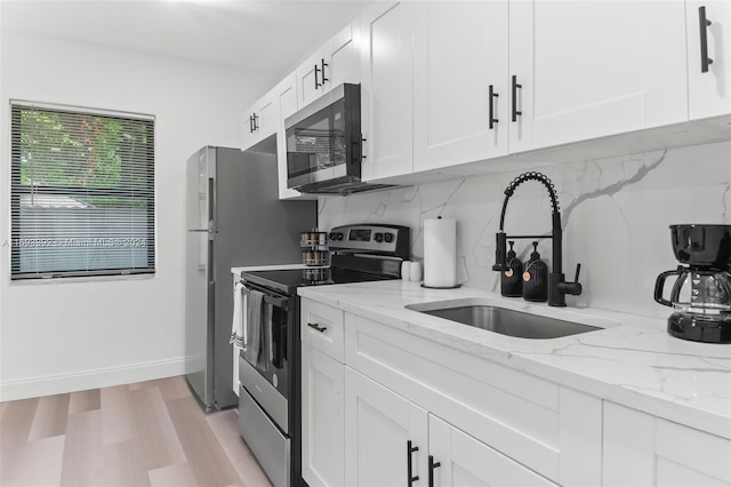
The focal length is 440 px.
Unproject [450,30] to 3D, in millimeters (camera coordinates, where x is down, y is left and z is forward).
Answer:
(-740, -296, 1529)

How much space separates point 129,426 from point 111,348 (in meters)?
0.99

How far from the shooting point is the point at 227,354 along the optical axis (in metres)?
2.93

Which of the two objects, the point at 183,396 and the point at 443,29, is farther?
the point at 183,396

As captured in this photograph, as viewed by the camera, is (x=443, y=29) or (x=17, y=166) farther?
(x=17, y=166)

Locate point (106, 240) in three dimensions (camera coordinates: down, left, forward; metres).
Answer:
(-0.02, 2.02, 3.43)

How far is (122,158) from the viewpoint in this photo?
3.49 metres

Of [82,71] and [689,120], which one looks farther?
[82,71]

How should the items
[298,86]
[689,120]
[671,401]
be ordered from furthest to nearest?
[298,86] → [689,120] → [671,401]

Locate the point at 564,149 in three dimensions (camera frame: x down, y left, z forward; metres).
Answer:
(-0.27, -0.56, 1.25)

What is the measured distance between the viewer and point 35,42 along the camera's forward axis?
3160mm

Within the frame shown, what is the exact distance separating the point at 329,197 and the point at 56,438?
2.17 metres

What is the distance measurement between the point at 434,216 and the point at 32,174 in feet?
9.66

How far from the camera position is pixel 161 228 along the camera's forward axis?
3580mm

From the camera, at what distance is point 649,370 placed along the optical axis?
30.9 inches

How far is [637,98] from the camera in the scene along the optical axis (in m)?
0.99

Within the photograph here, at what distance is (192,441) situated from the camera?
2.46 m

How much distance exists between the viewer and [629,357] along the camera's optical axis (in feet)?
2.85

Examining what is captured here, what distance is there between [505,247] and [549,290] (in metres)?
0.21

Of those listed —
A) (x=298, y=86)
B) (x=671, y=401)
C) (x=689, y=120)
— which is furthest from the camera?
(x=298, y=86)

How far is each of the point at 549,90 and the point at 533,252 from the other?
601 millimetres

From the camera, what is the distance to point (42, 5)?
8.93ft

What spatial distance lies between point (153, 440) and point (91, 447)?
310 mm
